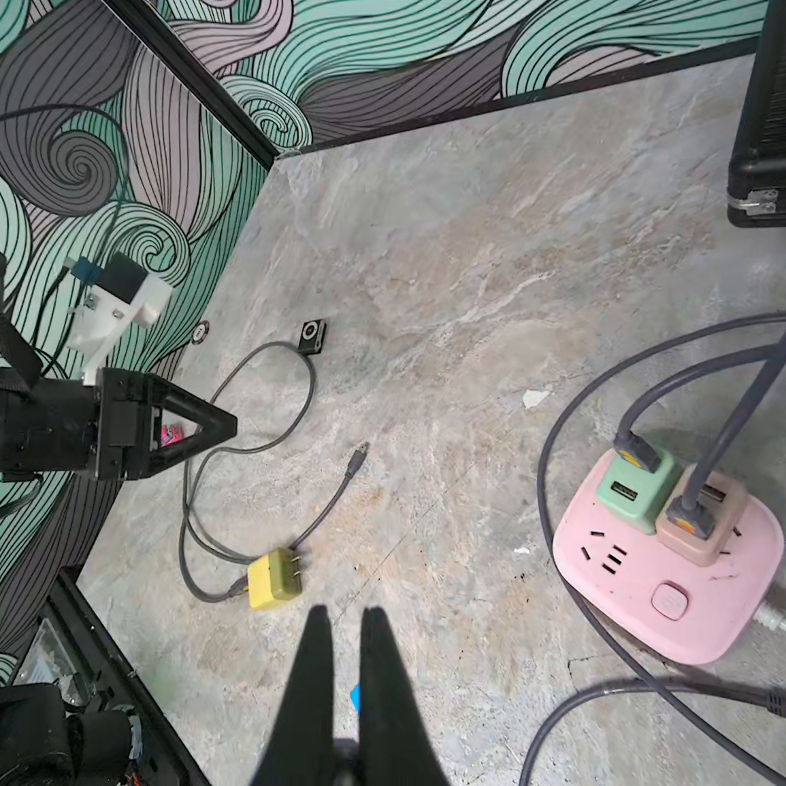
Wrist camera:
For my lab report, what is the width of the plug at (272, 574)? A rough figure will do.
0.05 metres
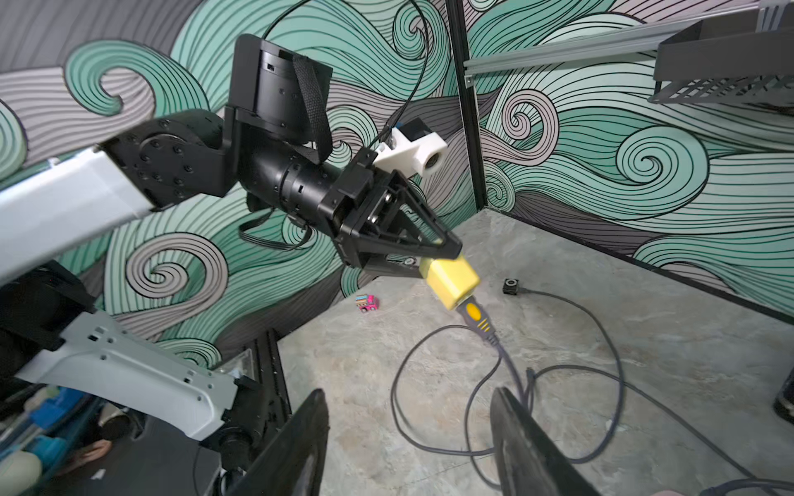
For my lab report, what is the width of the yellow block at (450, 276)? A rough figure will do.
0.03 metres
